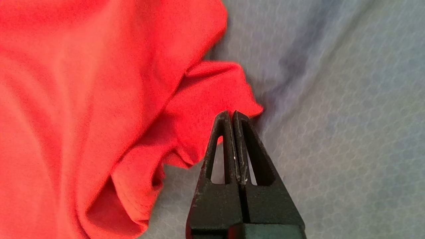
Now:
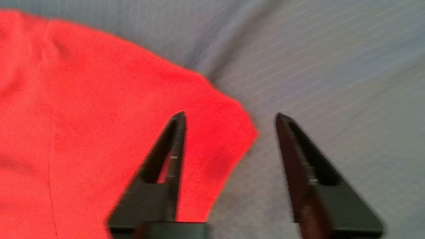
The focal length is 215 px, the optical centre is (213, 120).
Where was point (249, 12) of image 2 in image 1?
out of view
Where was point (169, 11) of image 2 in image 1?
out of view
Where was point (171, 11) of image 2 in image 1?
out of view
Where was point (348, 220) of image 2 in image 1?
on the gripper
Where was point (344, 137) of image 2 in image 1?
out of view
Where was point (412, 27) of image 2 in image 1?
out of view
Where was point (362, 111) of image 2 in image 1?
out of view
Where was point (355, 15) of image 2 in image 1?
out of view
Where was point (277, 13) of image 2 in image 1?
out of view
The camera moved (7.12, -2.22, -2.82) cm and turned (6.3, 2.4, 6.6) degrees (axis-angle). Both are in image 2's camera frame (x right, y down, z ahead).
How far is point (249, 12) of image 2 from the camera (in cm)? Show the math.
In image 1: out of view, so can't triangulate
Estimated depth ~ 14.5 cm
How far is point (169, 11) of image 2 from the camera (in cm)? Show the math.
In image 1: out of view, so can't triangulate
Estimated depth ~ 14.6 cm
